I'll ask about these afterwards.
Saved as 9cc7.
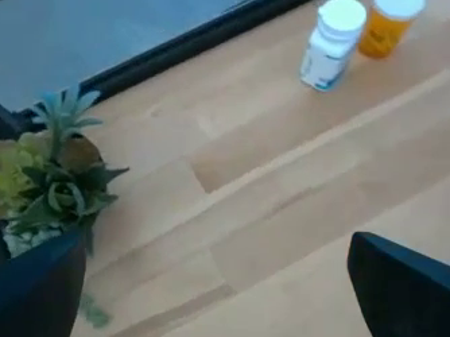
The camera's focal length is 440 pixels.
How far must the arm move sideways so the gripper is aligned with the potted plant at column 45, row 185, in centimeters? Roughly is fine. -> Roughly 11 centimeters left.
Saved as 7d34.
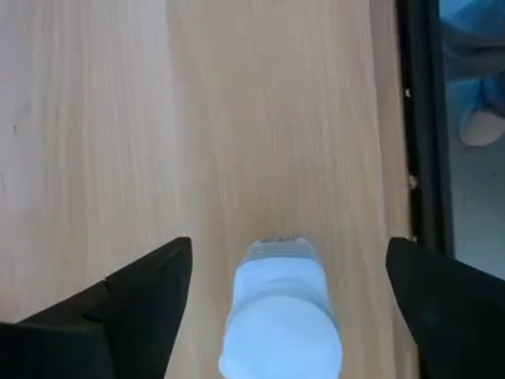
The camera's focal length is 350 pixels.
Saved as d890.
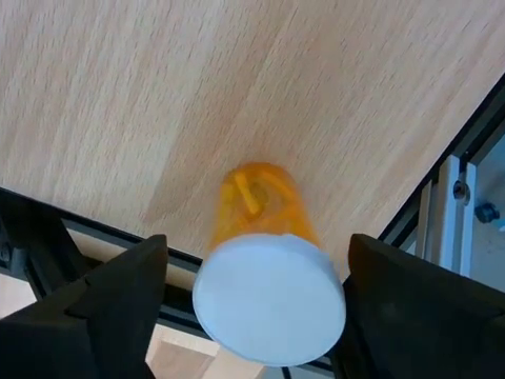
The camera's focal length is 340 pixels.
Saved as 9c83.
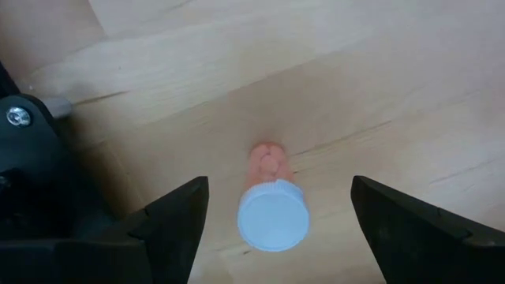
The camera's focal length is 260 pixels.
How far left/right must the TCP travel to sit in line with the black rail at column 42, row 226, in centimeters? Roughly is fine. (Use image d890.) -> Roughly 10 centimeters left for the black rail at column 42, row 226.
